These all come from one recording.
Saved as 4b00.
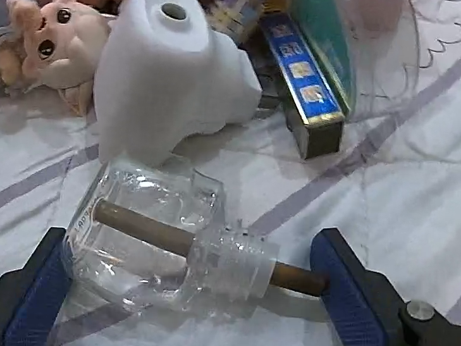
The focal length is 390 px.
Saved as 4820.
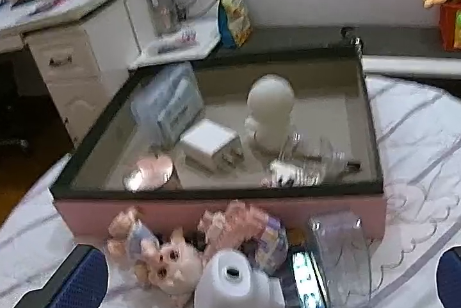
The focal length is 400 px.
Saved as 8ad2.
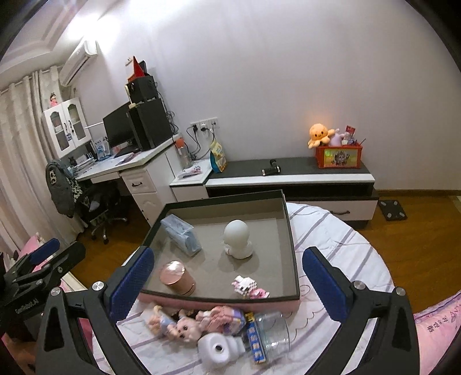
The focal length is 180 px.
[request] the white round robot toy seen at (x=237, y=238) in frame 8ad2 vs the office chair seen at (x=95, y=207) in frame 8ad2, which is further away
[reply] office chair
